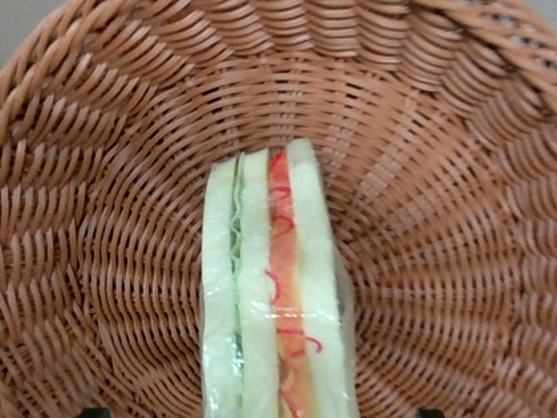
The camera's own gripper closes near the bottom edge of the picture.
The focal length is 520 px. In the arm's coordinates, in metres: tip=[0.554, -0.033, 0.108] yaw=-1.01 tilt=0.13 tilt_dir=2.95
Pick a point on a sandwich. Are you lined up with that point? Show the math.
Sandwich: at (276, 364)
Where the gripper would land: (268, 413)
Gap right in the image: about 0.001 m
Gap up in the image: about 0.011 m
Image right, in the arm's axes = (cos(yaw), sin(yaw)) = (cos(-1.01), sin(-1.01)) = (0.532, -0.847)
Image up, in the arm's axes = (-sin(yaw), cos(yaw)) = (0.847, 0.532)
Move = gap right * image right + gap up * image up = 0.001 * (0.532, -0.847) + 0.011 * (0.847, 0.532) = (0.010, 0.005) m
New position = tip + move = (0.554, -0.033) + (0.010, 0.005) = (0.564, -0.028) m
Distance to move = sqrt(0.010^2 + 0.005^2) = 0.011 m
Lined up (within 0.02 m)? 0.011 < 0.02, so yes
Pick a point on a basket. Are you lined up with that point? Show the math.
Basket: at (501, 194)
Where the gripper would land: (268, 413)
Gap right in the image: about 0.095 m
Gap up in the image: about 0.057 m
Image right, in the arm's axes = (cos(yaw), sin(yaw)) = (cos(-1.01), sin(-1.01)) = (0.532, -0.847)
Image up, in the arm's axes = (-sin(yaw), cos(yaw)) = (0.847, 0.532)
Move = gap right * image right + gap up * image up = 0.095 * (0.532, -0.847) + 0.057 * (0.847, 0.532) = (0.099, -0.050) m
New position = tip + move = (0.554, -0.033) + (0.099, -0.050) = (0.653, -0.083) m
Distance to move = sqrt(0.099^2 + (-0.050)^2) = 0.111 m
Lined up (within 0.02 m)? 0.111 >= 0.02, so no
